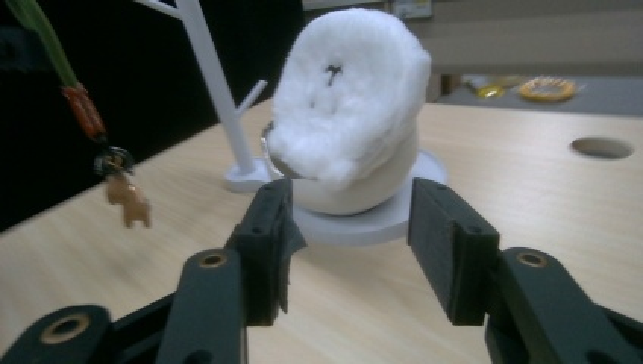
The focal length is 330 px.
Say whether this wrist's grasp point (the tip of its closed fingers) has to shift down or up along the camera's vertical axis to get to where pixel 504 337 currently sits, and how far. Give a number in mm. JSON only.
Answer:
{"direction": "down", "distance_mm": 26}

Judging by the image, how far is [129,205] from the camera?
25.7cm

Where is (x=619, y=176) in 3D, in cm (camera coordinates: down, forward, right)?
(-0.4, 29.2, 26.6)

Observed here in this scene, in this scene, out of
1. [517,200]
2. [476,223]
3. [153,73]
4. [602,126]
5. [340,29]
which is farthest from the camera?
[153,73]

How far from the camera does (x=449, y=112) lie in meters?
0.47

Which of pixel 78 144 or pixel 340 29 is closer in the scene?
pixel 340 29

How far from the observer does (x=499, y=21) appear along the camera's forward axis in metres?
1.35

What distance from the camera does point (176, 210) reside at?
1.253 ft

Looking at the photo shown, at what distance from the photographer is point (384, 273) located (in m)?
0.25

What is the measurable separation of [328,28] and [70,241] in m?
0.36

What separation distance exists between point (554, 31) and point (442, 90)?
0.95 m

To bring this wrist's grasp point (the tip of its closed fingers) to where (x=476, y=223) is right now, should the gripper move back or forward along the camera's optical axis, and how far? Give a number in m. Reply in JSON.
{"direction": "back", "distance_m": 0.035}

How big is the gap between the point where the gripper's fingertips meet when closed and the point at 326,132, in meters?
0.13

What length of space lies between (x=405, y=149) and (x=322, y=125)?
0.07 m

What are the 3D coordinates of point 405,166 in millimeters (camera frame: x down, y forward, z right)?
(-12, 256, 66)

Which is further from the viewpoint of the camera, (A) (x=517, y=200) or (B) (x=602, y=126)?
(B) (x=602, y=126)

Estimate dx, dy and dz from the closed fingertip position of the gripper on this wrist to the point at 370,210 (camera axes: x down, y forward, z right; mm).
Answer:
(19, 181, 35)

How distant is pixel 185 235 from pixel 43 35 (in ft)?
0.65

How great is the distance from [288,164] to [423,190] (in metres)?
0.18

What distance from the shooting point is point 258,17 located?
28.87 inches

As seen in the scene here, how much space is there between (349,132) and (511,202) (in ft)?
0.57

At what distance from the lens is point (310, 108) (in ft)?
0.87

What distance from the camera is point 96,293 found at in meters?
0.29

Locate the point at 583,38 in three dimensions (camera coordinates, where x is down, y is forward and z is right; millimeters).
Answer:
(-540, 1235, 990)

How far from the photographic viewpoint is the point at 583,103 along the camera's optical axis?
180.7cm

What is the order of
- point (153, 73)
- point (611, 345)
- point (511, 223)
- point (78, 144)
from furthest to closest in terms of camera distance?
1. point (153, 73)
2. point (78, 144)
3. point (511, 223)
4. point (611, 345)
